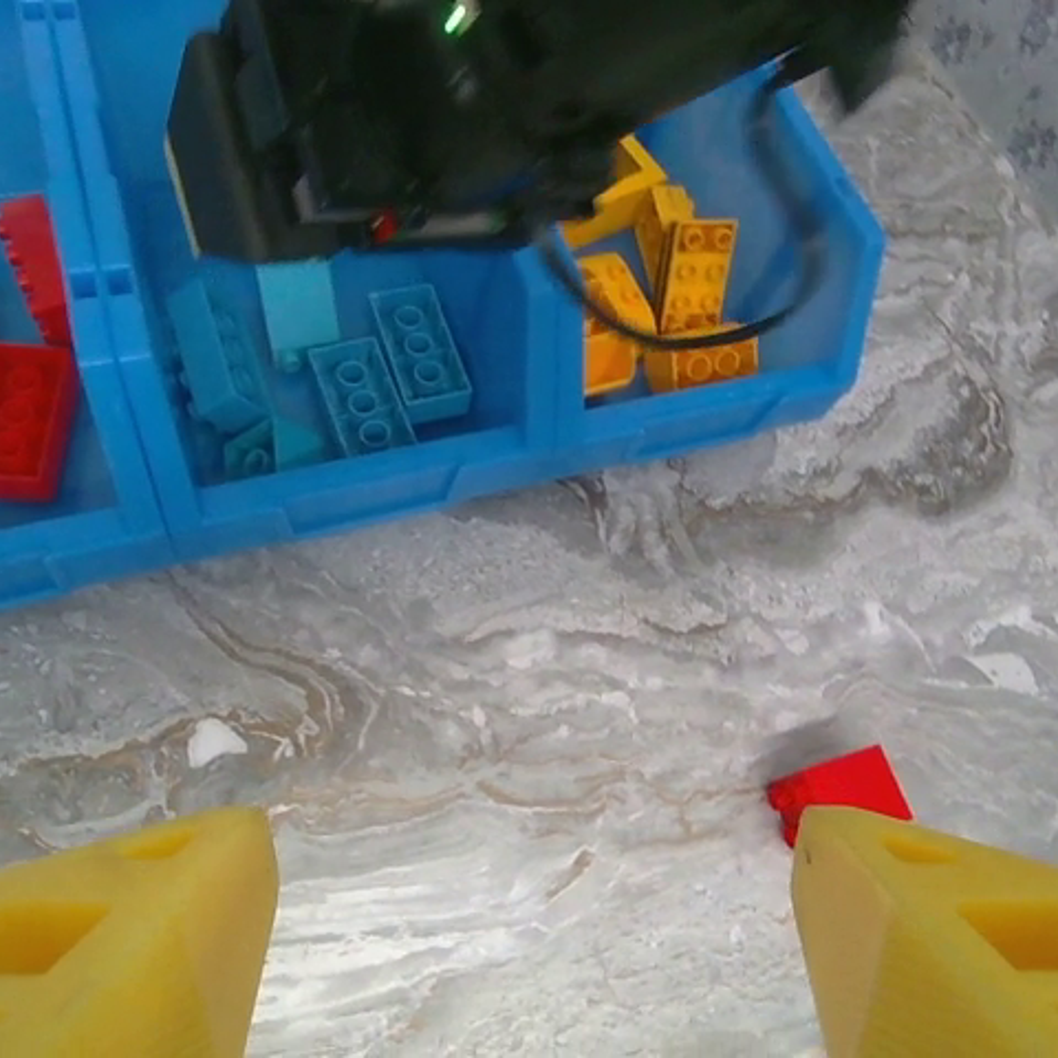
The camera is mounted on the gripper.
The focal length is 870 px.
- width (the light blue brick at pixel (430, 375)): 1 inch
